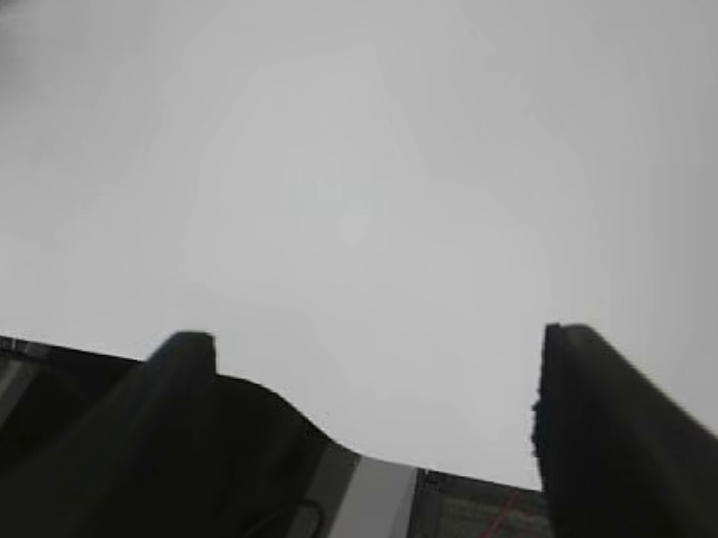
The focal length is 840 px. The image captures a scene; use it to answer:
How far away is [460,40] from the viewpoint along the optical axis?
1.009 feet

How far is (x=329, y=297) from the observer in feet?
1.120

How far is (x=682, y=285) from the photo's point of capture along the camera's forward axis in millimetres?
317

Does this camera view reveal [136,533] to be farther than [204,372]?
No

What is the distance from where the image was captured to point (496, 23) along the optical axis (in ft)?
0.997

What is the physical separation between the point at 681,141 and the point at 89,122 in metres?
0.229

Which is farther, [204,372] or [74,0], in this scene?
[74,0]

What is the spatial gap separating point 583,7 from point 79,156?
0.205 metres

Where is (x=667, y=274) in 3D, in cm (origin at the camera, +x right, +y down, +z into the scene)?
(11.7, 0.2, 31.7)

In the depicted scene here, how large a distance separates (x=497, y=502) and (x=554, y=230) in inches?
33.24

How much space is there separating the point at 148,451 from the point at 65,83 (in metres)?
0.277

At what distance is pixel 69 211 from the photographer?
13.76 inches

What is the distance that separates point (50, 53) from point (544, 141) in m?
0.196

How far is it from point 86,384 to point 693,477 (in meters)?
0.468

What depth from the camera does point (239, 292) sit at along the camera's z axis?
0.347 metres

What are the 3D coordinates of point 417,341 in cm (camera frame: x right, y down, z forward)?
(2.4, 2.9, 34.0)

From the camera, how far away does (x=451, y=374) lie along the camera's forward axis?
34.1 centimetres

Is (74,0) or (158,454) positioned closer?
(158,454)

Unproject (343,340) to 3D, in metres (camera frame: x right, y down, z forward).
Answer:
(-0.006, 0.029, 0.345)

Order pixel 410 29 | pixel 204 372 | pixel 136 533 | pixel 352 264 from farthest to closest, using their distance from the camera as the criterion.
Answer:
pixel 352 264 > pixel 410 29 > pixel 204 372 > pixel 136 533

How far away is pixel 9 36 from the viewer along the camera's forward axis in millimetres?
335

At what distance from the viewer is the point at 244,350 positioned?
35.3cm

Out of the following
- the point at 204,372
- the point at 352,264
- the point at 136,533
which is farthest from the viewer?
the point at 352,264
